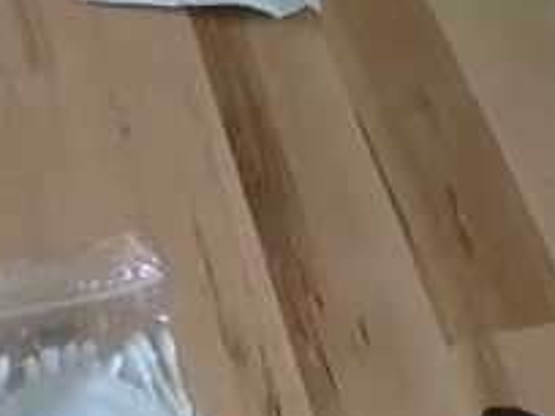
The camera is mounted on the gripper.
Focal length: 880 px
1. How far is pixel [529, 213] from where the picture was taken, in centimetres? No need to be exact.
29
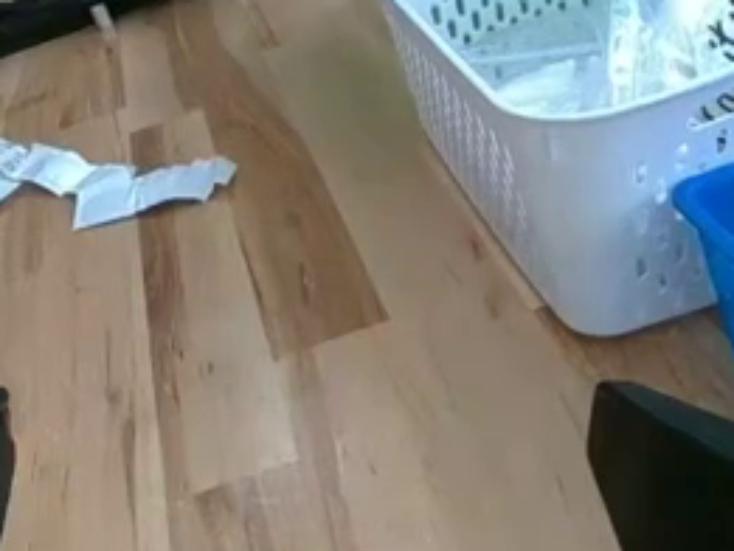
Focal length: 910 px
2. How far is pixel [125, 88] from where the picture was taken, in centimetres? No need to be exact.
56
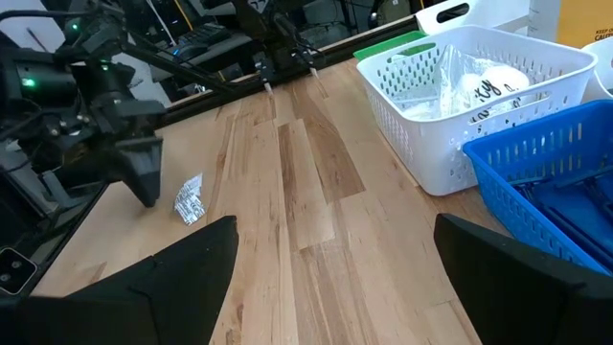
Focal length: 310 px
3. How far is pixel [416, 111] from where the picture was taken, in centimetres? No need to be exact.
40
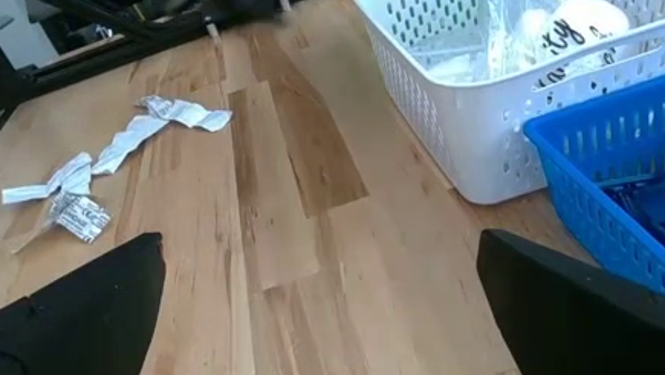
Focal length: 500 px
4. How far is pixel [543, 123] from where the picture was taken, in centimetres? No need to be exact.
24
